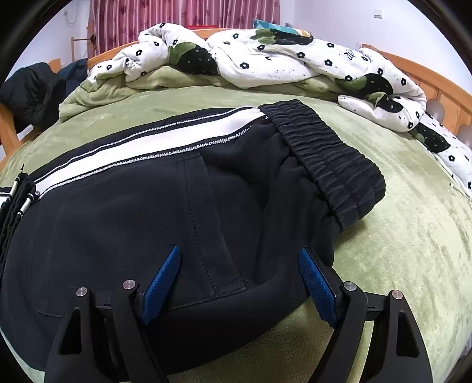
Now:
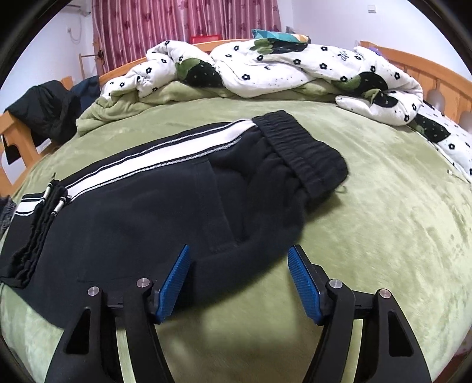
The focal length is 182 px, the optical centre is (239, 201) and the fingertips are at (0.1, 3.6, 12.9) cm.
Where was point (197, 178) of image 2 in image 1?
[185, 180]
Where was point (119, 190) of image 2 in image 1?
[89, 188]
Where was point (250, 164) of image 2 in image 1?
[259, 169]
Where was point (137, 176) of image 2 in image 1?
[110, 172]
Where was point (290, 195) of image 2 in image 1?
[317, 221]
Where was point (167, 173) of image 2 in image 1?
[147, 170]
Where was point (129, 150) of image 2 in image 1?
[104, 138]
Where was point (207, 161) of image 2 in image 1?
[200, 157]
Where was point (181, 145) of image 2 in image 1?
[167, 135]
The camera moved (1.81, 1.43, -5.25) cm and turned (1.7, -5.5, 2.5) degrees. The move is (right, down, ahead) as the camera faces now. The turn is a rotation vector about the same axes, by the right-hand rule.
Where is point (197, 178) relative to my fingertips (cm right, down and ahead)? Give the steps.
In image 1: (185, 180)
Lens distortion: small
Corrected for the turn = (185, 180) rotated by (-1.7, 5.5, -2.5) degrees = (203, 188)
Parallax in y = 188 - 178 = 10 px
Pixels from centre = 188 - 201 = -13 px
Depth = (focal length * move down - pixels from centre * move ahead) / parallax = (182 * 1.43 - (-13) * (-5.25)) / 10 = (260.26 - 68.25) / 10 = 192.01 / 10 = 19.2 cm
Right of the camera = (x - centre x) * depth / focal length = (197 - 239) * 19.2 / 182 = -4.4 cm
Down from the camera = (y - centre y) * depth / focal length = (178 - 201) * 19.2 / 182 = -2.4 cm
From the fingertips = (right, down, depth) - fingertips = (-4.4, -2.4, 19.2) - (0.1, 3.6, 12.9) = (-4.5, -6.0, 6.3) cm
Between the fingers? no
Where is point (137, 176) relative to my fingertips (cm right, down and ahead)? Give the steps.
In image 1: (110, 172)
Lens distortion: too large to triangulate
Depth by eye: about 22.3 cm
Right of the camera: about -14.2 cm
Down from the camera: about -3.4 cm
From the fingertips = (right, down, depth) - fingertips = (-14.2, -3.4, 22.3) - (0.1, 3.6, 12.9) = (-14.3, -7.0, 9.4) cm
Between the fingers? no
